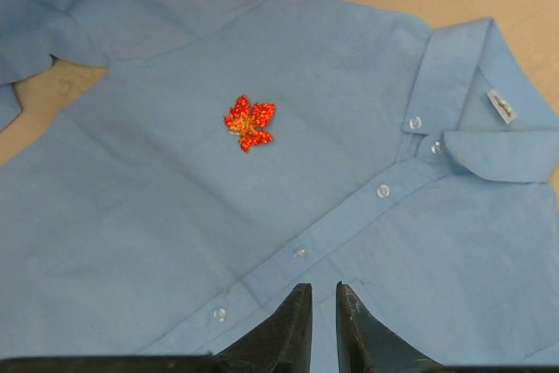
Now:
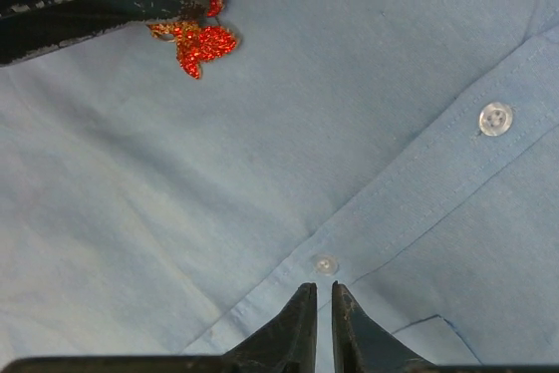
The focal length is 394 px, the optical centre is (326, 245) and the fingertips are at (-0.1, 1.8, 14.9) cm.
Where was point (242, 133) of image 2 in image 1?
[266, 183]
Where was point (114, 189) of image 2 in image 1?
[180, 204]
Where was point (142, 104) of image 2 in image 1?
[211, 161]
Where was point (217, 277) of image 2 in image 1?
[236, 259]
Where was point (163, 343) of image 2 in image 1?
[188, 302]
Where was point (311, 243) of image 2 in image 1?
[295, 242]
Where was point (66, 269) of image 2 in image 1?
[126, 251]
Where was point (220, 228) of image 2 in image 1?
[243, 231]
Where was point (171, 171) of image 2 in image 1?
[221, 197]
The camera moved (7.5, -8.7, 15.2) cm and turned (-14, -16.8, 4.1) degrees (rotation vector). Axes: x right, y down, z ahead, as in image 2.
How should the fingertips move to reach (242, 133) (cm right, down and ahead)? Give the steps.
Match in image 1: (266, 183)
Lens distortion: small
Corrected for the turn = (266, 183) rotated by (14, 16.8, -4.1) degrees = (374, 79)
Shift in x = 374 - 242 = 132 px
Pixels from centre = 374 - 326 = 48 px
Depth = (focal length × move right - pixels from centre × move ahead) / shift = (394 × 7.5 - 48 × 15.2) / 132 = (2955 - 729.6) / 132 = 2225.4 / 132 = 16.9 cm
Right of the camera = (x - centre x) × depth / focal length = (242 - 326) × 16.9 / 394 = -3.6 cm
Down from the camera = (y - centre y) × depth / focal length = (133 - 245) × 16.9 / 394 = -4.8 cm
Offset = (right, down, depth) - fingertips = (-3.6, -4.8, 16.9) - (-0.1, 1.8, 14.9) = (-3.5, -6.6, 2.0) cm
Would the fingertips close on that exact spot? no
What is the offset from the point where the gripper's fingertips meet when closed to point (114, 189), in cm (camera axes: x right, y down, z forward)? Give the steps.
Match in image 1: (180, 204)
Lens distortion: small
Corrected for the turn = (180, 204) rotated by (14, 16.8, -4.1) degrees = (292, 114)
Shift in x = 292 - 114 = 178 px
Pixels from centre = 292 - 326 = -34 px
Depth = (focal length × move right - pixels from centre × move ahead) / shift = (394 × 7.5 - (-34) × 15.2) / 178 = (2955 - (-516.8)) / 178 = 3471.8 / 178 = 19.5 cm
Right of the camera ≈ -10.6 cm
Down from the camera ≈ -2.8 cm
Offset = (right, down, depth) - fingertips = (-10.6, -2.8, 19.5) - (-0.1, 1.8, 14.9) = (-10.5, -4.6, 4.6) cm
Would the fingertips close on that exact spot? no
